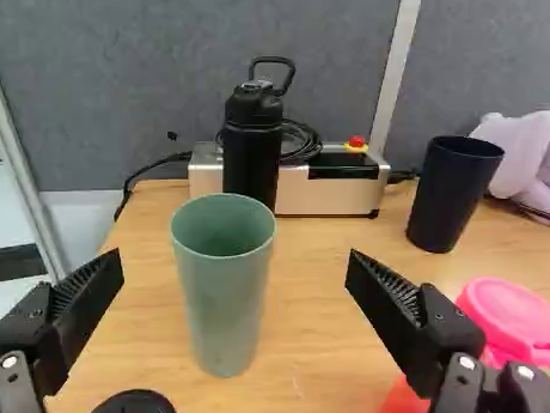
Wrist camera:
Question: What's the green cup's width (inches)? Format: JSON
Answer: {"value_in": 2.8}

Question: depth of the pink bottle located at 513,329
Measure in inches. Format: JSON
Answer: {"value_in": 5.8}

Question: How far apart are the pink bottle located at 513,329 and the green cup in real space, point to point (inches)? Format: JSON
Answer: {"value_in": 6.9}

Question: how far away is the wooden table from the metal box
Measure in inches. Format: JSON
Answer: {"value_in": 10.3}

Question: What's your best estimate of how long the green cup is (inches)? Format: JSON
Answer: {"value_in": 6.9}

